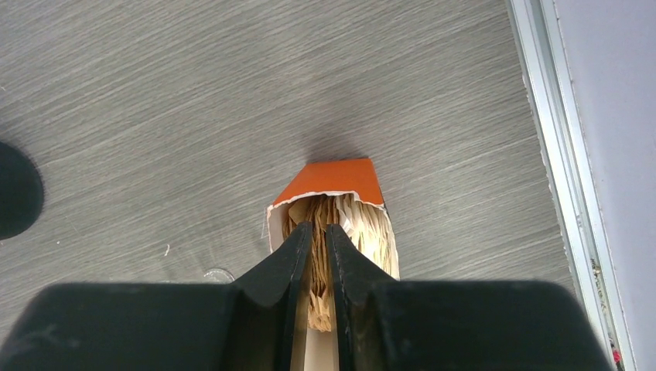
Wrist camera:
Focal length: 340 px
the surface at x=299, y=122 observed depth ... 11 in
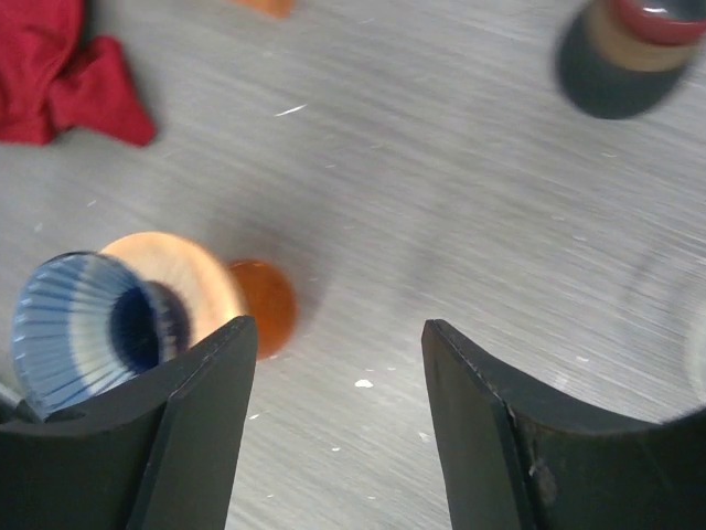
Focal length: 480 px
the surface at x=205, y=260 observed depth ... 11 in
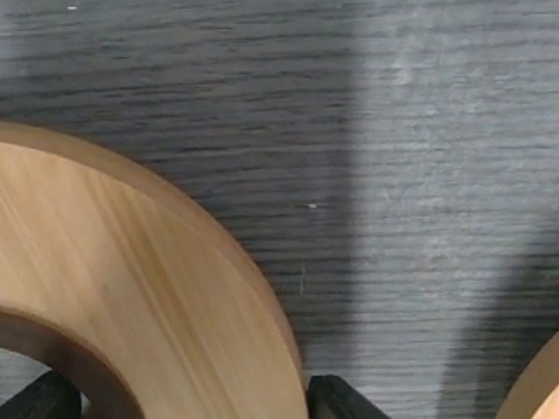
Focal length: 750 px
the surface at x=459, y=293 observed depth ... 6 in
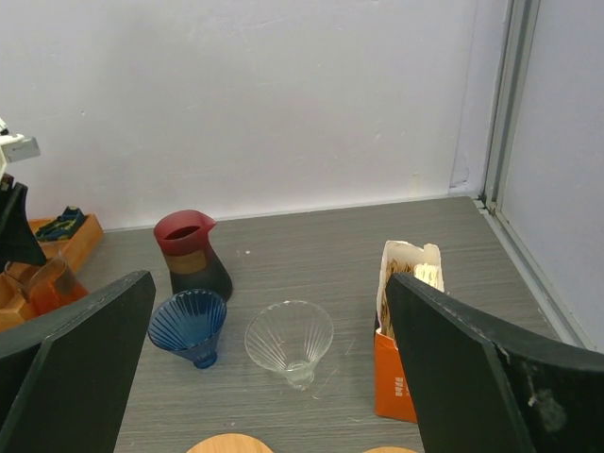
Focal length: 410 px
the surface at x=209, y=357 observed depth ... 20 in
